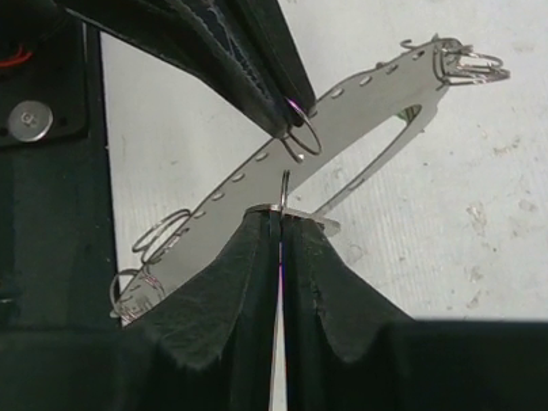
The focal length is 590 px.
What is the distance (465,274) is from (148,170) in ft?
0.691

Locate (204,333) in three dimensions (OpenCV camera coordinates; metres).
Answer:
(-0.009, 0.016, 0.078)

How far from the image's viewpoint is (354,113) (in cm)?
16.6

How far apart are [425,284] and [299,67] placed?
0.248 meters

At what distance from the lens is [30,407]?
32 mm

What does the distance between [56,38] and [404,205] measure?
262 millimetres

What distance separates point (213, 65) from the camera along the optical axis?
14.2 cm

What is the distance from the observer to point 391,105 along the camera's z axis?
0.572 feet

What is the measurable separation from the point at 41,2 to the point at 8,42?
4.0 cm

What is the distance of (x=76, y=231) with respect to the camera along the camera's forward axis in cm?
37.7

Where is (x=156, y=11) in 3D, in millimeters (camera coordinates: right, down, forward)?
(-28, -47, 139)

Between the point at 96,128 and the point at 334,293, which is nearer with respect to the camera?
the point at 334,293

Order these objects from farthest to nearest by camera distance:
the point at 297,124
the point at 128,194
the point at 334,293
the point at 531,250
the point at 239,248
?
the point at 128,194 > the point at 531,250 > the point at 297,124 > the point at 239,248 > the point at 334,293

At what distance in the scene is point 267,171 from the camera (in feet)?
0.549

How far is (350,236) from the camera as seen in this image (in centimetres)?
36.8

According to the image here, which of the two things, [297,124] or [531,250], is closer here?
[297,124]

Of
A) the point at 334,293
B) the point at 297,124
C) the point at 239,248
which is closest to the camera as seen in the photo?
the point at 334,293

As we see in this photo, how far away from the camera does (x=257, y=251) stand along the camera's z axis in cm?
11.5

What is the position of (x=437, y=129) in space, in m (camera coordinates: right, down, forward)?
(0.107, -0.050, 0.381)

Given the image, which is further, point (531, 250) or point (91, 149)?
point (91, 149)

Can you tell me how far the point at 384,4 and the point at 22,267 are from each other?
0.297 metres

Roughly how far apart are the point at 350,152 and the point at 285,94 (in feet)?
0.791

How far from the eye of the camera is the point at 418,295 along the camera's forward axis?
35.7cm
